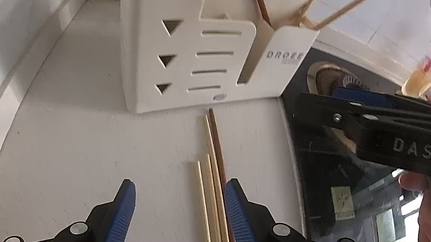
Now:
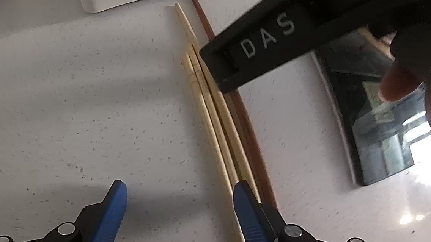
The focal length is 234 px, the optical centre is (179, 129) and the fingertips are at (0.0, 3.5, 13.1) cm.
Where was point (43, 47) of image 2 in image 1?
[92, 131]
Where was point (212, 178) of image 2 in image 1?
out of view
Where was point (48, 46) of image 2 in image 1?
[96, 131]
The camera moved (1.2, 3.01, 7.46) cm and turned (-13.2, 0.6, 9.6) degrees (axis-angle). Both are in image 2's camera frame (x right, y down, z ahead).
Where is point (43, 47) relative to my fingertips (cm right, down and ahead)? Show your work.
Match in image 1: (92, 131)
Lens distortion: too large to triangulate
Depth by eye ~ 15.8 cm
Right of the camera ~ -11.0 cm
Down from the camera ~ -6.6 cm
From the fingertips = (right, down, depth) - fingertips = (-11.0, -6.6, 15.8) - (0.0, 3.5, 13.1) = (-11.0, -10.1, 2.7) cm
Between the fingers? no
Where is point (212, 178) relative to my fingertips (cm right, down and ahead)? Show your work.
Match in image 1: out of view, so can't triangulate
Depth by eye ~ 13.4 cm
Right of the camera = (x - centre x) * depth / focal length = (212 - 179) * 13.4 / 234 = 1.9 cm
Down from the camera = (y - centre y) * depth / focal length = (178 - 129) * 13.4 / 234 = 2.8 cm
From the fingertips = (right, down, depth) - fingertips = (1.9, 2.8, 13.4) - (0.0, 3.5, 13.1) = (1.9, -0.7, 0.3) cm
Between the fingers? yes
